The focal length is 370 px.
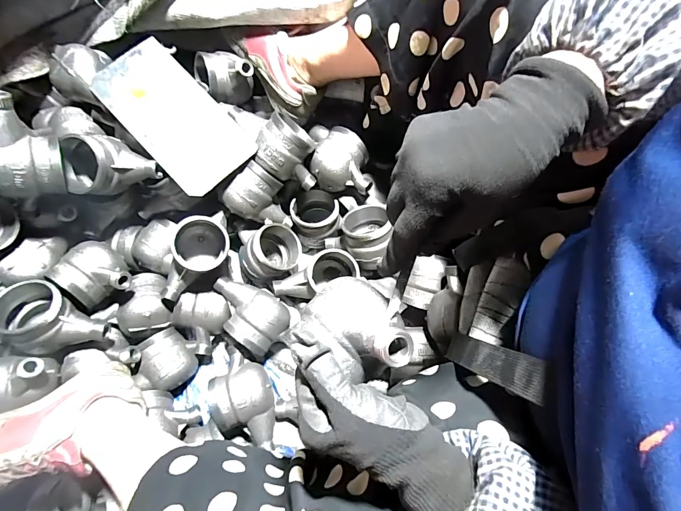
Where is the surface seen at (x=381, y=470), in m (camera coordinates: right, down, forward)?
(0.026, 0.138, 0.240)

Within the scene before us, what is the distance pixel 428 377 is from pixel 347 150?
363mm

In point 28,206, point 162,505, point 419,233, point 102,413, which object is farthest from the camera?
point 28,206

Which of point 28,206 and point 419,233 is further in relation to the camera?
point 28,206

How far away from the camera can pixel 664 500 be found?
0.503 feet

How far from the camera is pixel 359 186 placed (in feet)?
1.928

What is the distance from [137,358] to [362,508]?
0.410 metres

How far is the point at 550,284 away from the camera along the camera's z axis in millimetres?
309

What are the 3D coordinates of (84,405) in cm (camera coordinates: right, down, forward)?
(-30.4, 17.9, 44.4)

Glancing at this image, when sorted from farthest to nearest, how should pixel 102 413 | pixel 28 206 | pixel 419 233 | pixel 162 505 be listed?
pixel 28 206 > pixel 102 413 > pixel 162 505 > pixel 419 233

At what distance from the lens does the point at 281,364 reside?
1.984 feet

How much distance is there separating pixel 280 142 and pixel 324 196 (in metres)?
0.130

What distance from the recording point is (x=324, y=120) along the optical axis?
67.6cm

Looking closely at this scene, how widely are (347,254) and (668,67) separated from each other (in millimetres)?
416

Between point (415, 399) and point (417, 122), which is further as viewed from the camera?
point (415, 399)

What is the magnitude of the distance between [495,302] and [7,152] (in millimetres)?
599

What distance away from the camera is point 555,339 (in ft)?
0.918

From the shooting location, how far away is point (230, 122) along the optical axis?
550 mm

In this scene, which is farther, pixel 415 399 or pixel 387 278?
pixel 387 278

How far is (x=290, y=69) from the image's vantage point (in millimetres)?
591

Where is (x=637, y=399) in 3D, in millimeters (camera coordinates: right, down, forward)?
(139, 67, 175)

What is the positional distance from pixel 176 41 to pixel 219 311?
0.498 metres

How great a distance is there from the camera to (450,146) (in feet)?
0.720
